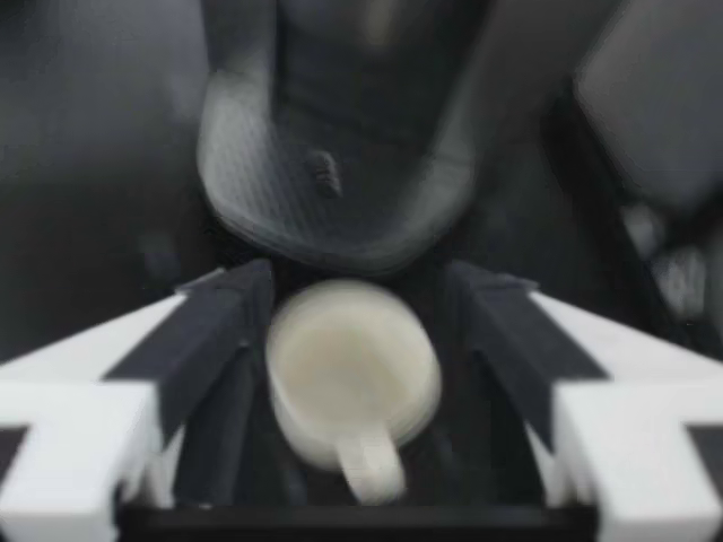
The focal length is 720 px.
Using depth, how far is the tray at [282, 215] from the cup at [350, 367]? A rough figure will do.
About 10 centimetres

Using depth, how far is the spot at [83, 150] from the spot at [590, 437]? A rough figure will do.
About 48 centimetres

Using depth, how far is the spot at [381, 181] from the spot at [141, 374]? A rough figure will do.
About 40 centimetres

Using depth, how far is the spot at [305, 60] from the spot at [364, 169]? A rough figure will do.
About 8 centimetres

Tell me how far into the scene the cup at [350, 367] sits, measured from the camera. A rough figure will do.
About 43 centimetres

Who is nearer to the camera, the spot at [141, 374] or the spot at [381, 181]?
The spot at [141, 374]

